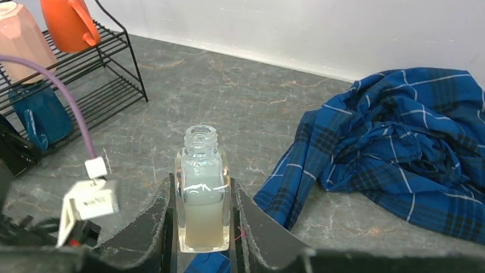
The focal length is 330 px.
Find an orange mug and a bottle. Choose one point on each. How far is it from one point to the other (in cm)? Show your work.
Orange mug: pixel (72, 29), depth ≈ 58.5 cm
Bottle: pixel (204, 190), depth ≈ 12.0 cm
Gap in the image plane ≈ 32.2 cm
Depth gap = 58.5 - 12.0 = 46.5 cm
Distance = √(gap in the image plane² + depth gap²) = √(32.2² + 46.5²) = 56.6 cm
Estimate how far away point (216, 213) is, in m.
0.12
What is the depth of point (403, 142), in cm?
50.8
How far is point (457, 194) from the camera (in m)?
0.45
